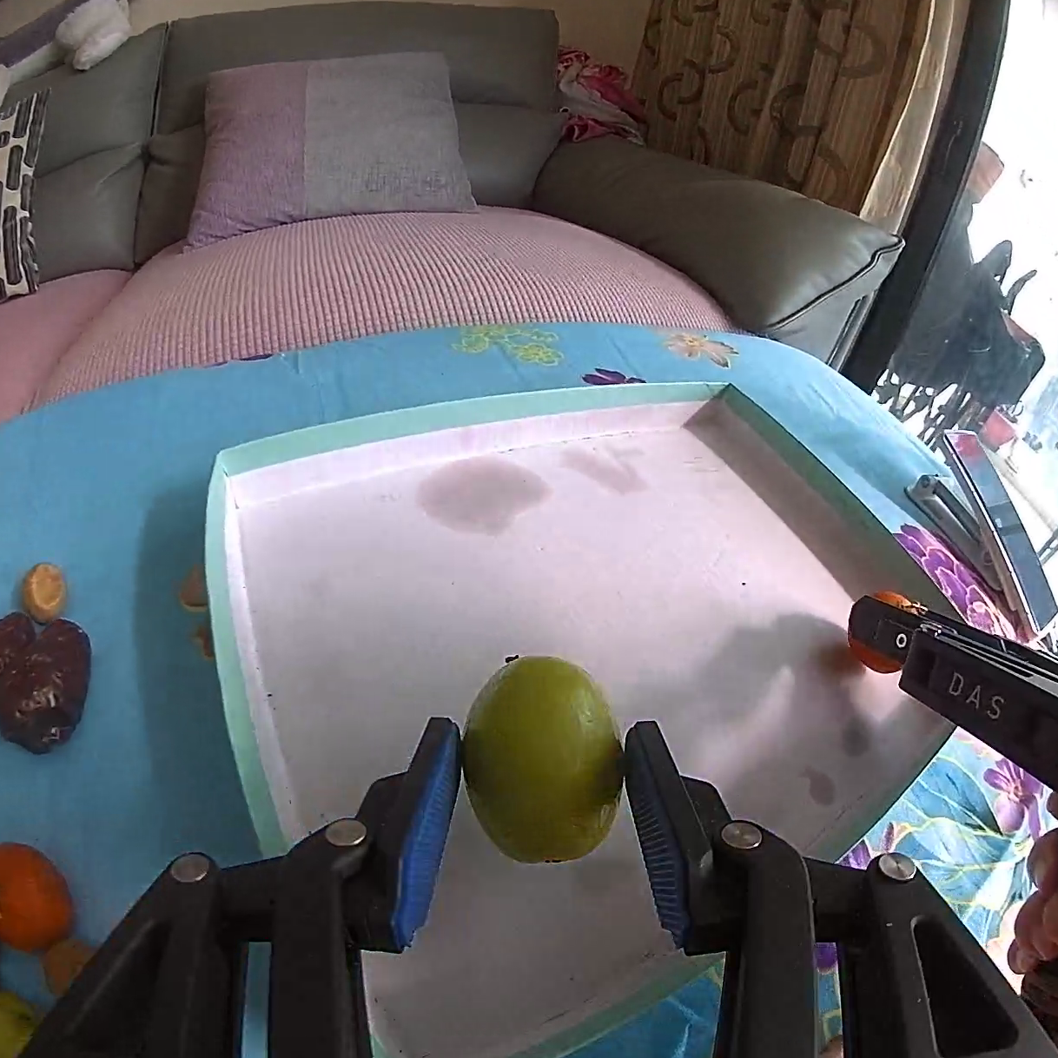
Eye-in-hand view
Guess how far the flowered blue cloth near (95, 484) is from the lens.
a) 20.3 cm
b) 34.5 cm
a
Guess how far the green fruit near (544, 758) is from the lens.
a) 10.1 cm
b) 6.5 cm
a
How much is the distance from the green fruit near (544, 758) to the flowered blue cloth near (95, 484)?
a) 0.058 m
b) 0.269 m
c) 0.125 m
b
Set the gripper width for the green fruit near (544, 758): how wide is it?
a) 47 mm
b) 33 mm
b
